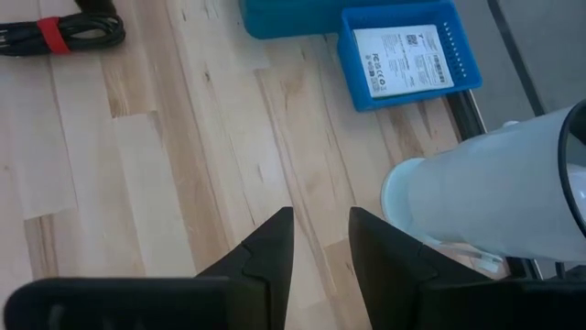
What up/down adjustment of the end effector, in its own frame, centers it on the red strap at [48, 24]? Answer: 3.3 in up.
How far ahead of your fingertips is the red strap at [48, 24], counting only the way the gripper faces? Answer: 8.4 in.
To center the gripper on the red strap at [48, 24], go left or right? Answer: Left.
